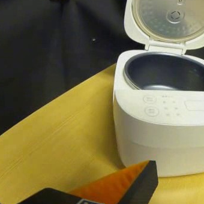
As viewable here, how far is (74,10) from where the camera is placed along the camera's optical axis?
2.676 ft

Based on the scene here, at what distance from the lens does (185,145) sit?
9.44 inches

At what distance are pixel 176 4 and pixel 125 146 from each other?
0.36 metres

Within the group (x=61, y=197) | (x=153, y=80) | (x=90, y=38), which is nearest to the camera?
(x=61, y=197)

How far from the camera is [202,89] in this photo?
0.40 m

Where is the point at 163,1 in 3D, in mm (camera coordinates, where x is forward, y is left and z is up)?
(363, -118, 254)

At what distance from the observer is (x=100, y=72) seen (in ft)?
2.12

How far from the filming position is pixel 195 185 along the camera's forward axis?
0.30 meters

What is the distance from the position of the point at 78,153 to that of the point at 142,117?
0.21 m

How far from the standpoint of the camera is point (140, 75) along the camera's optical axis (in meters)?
0.44

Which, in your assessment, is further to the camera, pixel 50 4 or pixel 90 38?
pixel 90 38

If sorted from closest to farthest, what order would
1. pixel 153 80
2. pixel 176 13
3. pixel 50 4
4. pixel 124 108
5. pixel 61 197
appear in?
pixel 61 197
pixel 124 108
pixel 176 13
pixel 153 80
pixel 50 4

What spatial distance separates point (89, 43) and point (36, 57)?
0.28 meters

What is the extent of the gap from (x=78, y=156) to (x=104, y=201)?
281 millimetres

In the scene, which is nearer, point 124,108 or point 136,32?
point 124,108

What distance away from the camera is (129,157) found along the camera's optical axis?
0.30 m

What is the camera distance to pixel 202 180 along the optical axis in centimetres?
31.0

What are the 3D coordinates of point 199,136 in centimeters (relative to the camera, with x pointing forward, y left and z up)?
(22.3, -12.2, -5.3)

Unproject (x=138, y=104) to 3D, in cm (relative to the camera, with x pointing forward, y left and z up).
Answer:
(23.3, -4.4, -0.3)

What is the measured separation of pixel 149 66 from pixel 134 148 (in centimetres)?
25.0

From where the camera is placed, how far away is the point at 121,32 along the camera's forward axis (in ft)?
2.60

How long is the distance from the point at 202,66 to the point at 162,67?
9.8 centimetres

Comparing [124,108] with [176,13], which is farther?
[176,13]
